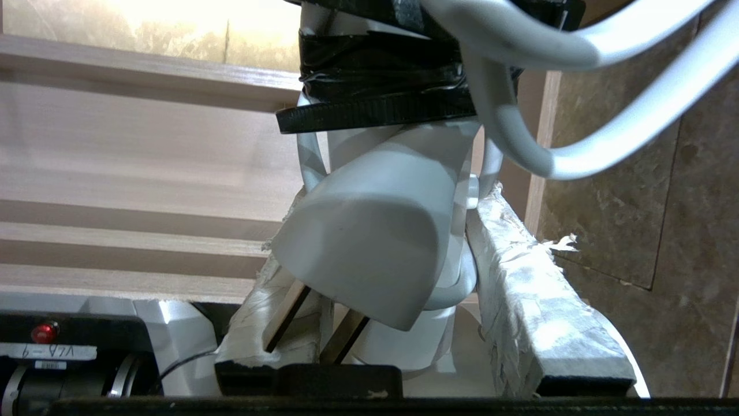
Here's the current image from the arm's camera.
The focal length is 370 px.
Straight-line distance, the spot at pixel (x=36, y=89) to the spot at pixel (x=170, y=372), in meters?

0.413 meters.

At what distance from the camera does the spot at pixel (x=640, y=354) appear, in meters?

0.404 meters.

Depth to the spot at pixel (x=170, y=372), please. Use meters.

0.536 meters.

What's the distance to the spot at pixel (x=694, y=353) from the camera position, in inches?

13.7 inches.

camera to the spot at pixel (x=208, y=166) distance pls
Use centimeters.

48.9 centimeters.

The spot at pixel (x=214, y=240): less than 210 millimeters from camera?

No.

